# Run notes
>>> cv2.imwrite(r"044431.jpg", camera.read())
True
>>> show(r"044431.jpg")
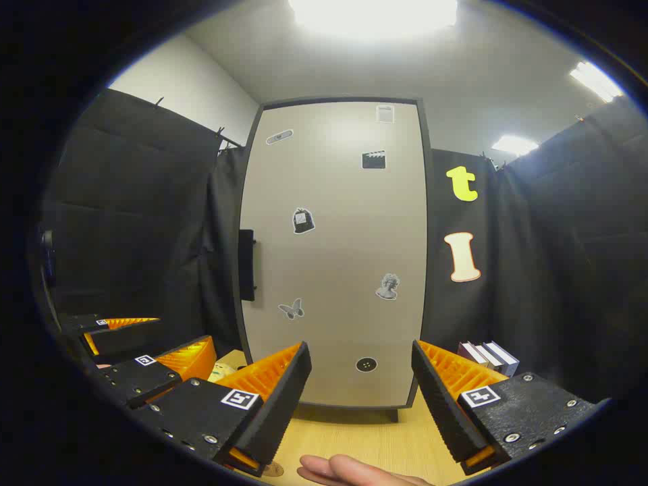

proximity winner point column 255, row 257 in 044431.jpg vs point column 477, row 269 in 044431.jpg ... point column 255, row 257 in 044431.jpg
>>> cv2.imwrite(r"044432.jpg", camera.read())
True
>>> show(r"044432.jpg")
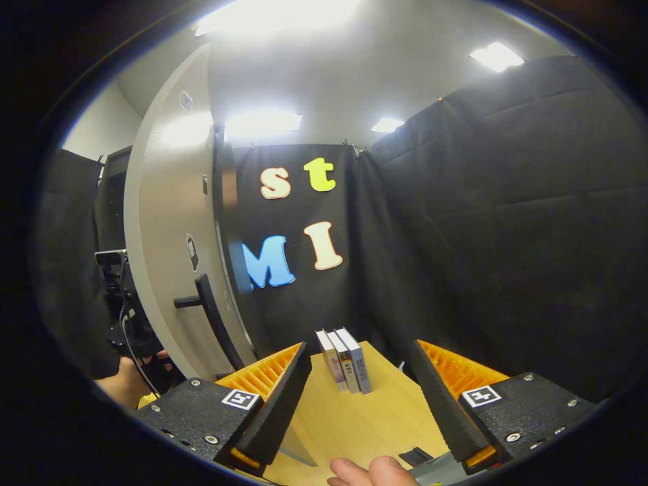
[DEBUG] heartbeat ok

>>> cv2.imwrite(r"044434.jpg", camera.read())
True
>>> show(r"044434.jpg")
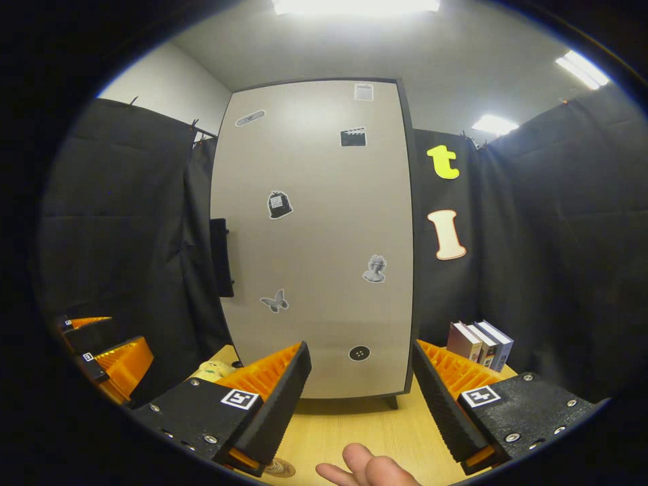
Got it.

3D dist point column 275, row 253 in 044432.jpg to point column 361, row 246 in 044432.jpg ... 52.1 cm
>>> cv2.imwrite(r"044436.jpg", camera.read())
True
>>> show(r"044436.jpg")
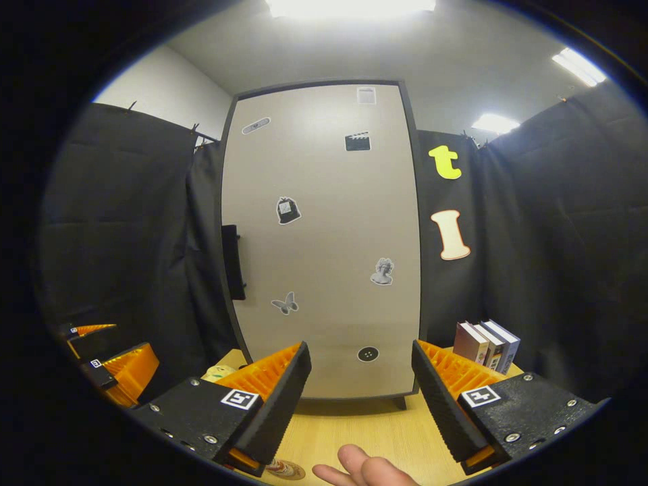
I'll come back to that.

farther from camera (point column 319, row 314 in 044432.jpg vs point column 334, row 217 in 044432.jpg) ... point column 334, row 217 in 044432.jpg
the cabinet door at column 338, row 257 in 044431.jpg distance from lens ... 30.0 cm
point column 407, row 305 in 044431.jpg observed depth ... 28.0 cm
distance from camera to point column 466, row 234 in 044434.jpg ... 104.3 cm
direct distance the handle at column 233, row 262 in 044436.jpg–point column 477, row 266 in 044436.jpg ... 118.7 cm
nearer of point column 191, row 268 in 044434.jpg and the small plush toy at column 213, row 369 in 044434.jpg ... the small plush toy at column 213, row 369 in 044434.jpg
